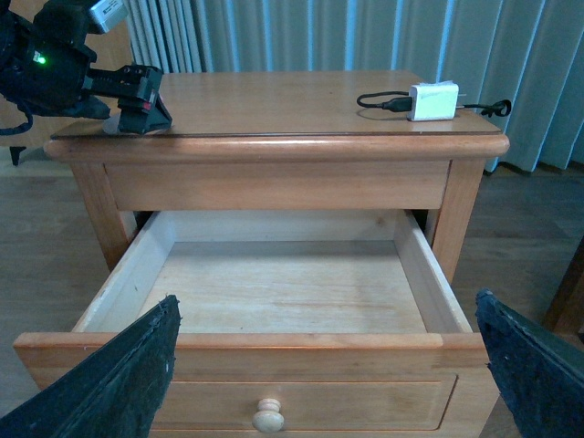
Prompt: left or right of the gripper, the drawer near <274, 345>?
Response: Left, judging by the image.

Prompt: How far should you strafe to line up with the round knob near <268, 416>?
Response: Roughly 2.7cm left for the round knob near <268, 416>.

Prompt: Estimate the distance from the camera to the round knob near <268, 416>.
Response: It's roughly 28.0cm from the lens.

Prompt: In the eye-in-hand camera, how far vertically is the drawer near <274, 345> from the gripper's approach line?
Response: Just 13.8cm down.

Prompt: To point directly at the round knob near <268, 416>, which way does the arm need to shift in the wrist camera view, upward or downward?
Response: Go down to aim at the round knob near <268, 416>.

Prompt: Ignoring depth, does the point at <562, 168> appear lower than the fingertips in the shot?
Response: No.

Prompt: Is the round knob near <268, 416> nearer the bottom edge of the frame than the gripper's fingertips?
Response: Yes.

